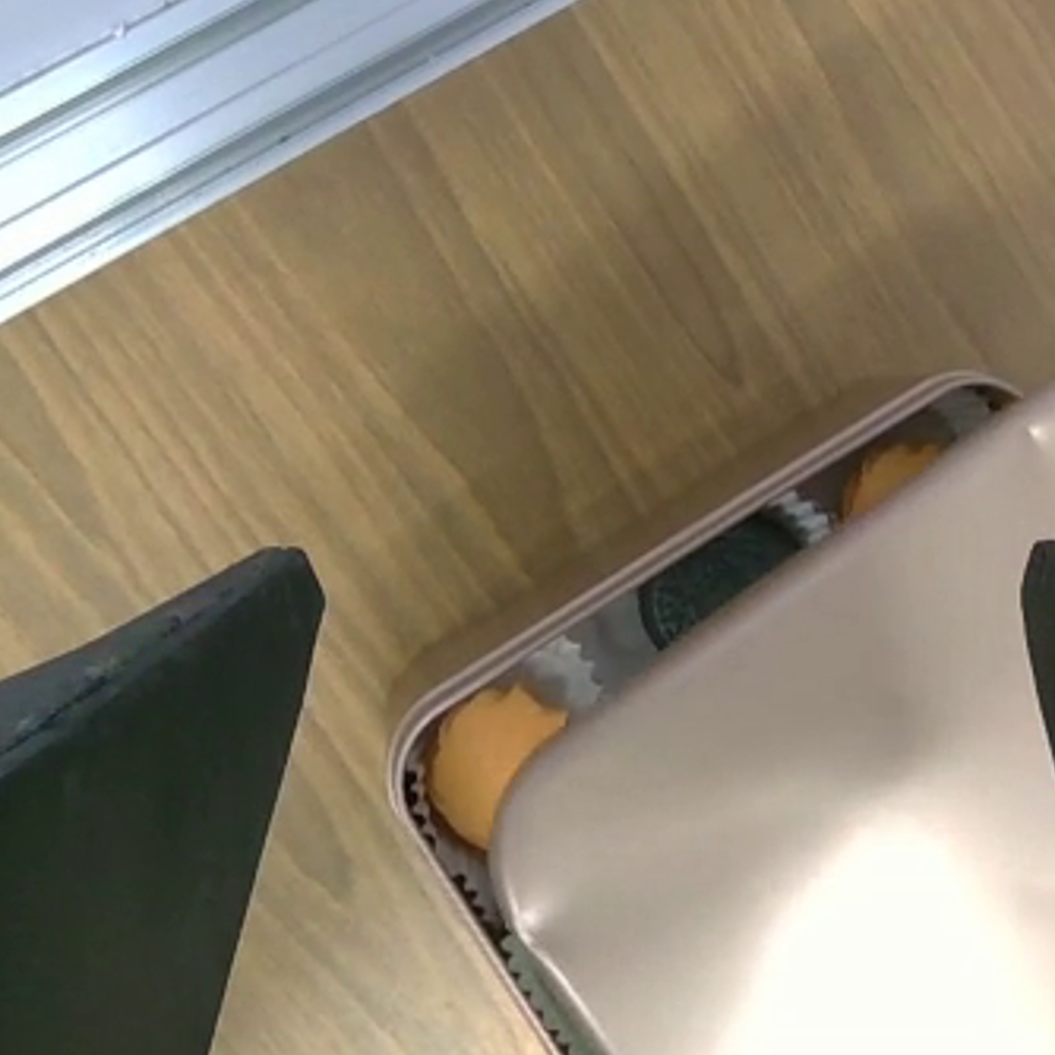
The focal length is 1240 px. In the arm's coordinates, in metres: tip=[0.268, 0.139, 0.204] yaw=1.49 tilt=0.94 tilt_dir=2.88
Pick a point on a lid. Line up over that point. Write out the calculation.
Lid: at (784, 873)
Going straight down, the gripper lands at: (513, 525)
Gap right in the picture ≈ 0.034 m
Gap up in the picture ≈ -0.057 m
Picture right, in the arm's axes = (cos(yaw), sin(yaw)) = (cos(1.49), sin(1.49)) = (0.081, 0.997)
Picture up, in the arm's axes = (-sin(yaw), cos(yaw)) = (-0.997, 0.081)
Move = gap right × picture right + gap up × picture up = 0.034 × (0.081, 0.997) + (-0.057) × (-0.997, 0.081) = (0.060, 0.029) m
Goal = tip + move = (0.268, 0.139) + (0.060, 0.029) = (0.328, 0.168) m
Length of the move = √(0.060² + 0.029²) = 0.067 m
Already lined up (within 0.02 m)? 0.067 ≥ 0.02, so no
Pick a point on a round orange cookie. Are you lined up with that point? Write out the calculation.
Round orange cookie: at (491, 737)
Going straight down, the gripper lands at: (513, 525)
Gap right in the picture ≈ -0.009 m
Gap up in the picture ≈ -0.052 m
Picture right, in the arm's axes = (cos(yaw), sin(yaw)) = (cos(1.49), sin(1.49)) = (0.081, 0.997)
Picture up, in the arm's axes = (-sin(yaw), cos(yaw)) = (-0.997, 0.081)
Move = gap right × picture right + gap up × picture up = -0.009 × (0.081, 0.997) + (-0.052) × (-0.997, 0.081) = (0.051, -0.013) m
Goal = tip + move = (0.268, 0.139) + (0.051, -0.013) = (0.319, 0.126) m
Length of the move = √(0.051² + (-0.013)²) = 0.053 m
Lined up (within 0.02 m)? 0.053 ≥ 0.02, so no
